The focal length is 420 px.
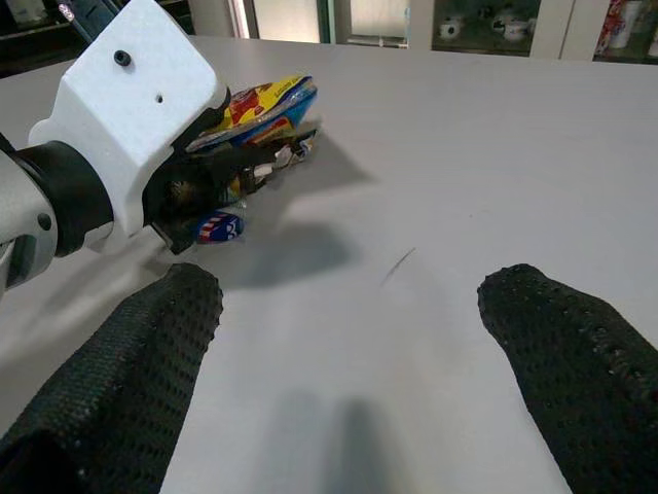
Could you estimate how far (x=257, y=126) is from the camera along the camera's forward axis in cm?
27.4

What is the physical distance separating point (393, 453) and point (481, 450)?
0.030 m

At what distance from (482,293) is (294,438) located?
9.3 cm

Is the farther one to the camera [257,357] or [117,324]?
[257,357]

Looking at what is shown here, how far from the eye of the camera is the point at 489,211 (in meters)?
0.249

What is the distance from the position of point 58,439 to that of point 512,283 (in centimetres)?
8.5

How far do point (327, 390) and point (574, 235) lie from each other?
158mm

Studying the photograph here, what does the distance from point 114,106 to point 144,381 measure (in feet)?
0.406

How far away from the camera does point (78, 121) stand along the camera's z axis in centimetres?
16.4

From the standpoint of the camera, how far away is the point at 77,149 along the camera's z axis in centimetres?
17.4

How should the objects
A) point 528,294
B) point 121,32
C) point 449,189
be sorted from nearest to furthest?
point 528,294 < point 121,32 < point 449,189

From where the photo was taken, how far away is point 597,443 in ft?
0.213

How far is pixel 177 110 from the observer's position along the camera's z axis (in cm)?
14.9

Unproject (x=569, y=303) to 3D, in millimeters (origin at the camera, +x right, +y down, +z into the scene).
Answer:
(44, 11, 75)

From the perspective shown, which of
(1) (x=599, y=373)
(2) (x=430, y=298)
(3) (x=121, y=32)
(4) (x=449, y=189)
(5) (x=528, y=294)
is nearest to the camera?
(1) (x=599, y=373)

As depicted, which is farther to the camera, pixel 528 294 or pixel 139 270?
pixel 139 270

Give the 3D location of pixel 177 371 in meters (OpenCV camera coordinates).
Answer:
(-0.028, 0.024, 0.076)

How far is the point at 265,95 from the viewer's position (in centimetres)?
28.4

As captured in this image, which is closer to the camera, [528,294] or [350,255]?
[528,294]

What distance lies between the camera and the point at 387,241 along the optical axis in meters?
0.238

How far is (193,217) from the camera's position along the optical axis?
24.4 centimetres

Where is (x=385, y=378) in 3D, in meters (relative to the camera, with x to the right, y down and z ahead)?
(0.023, 0.055, 0.168)

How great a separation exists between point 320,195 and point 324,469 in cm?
18.1
